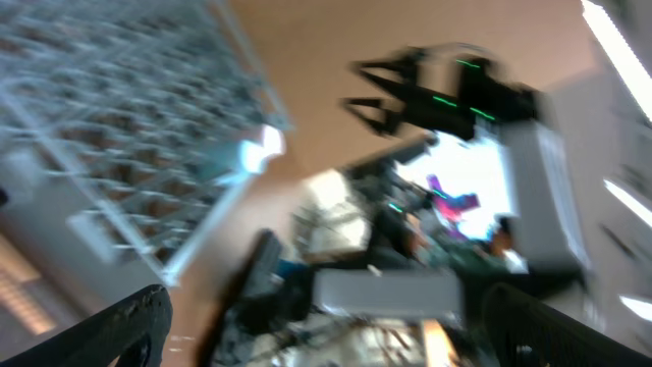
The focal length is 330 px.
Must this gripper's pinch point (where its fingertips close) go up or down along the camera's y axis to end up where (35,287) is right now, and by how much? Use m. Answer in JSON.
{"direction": "down", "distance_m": 0.064}

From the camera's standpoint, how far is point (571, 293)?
0.332 meters

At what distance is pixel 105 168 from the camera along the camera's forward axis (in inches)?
16.04

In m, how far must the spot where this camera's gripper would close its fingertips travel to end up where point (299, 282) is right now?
0.401

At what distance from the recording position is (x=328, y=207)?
3.043 meters

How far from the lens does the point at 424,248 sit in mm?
2070

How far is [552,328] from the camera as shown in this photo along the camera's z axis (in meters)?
0.068

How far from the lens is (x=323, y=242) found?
288.8 centimetres

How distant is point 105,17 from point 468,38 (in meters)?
0.727

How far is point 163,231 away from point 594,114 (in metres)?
3.990

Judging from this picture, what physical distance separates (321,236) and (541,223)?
2584 millimetres

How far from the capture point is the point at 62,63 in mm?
398

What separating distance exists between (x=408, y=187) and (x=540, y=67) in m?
1.835

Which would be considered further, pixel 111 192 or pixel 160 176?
pixel 160 176

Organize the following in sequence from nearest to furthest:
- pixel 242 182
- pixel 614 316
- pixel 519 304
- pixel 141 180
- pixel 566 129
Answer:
pixel 519 304, pixel 141 180, pixel 242 182, pixel 566 129, pixel 614 316

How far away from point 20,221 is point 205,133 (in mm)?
319

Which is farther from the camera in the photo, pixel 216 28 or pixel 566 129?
pixel 566 129

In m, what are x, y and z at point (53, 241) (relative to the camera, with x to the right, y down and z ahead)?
(-0.270, 0.056, 0.321)

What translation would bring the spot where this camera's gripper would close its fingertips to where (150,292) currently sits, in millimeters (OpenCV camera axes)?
(-46, -6, -10)

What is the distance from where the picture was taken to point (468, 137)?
0.471 m

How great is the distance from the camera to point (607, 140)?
3256 millimetres

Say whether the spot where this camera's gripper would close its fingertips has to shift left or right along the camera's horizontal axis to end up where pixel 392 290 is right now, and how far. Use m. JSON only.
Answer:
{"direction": "right", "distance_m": 0.081}

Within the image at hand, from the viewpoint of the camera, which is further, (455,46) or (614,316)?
(614,316)

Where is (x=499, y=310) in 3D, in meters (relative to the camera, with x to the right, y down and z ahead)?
(0.046, 0.034, 0.088)

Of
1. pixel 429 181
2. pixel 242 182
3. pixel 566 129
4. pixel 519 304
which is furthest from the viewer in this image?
pixel 566 129

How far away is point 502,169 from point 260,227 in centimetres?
47.5

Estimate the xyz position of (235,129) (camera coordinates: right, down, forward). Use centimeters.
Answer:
(-19.2, -11.3, 68.7)
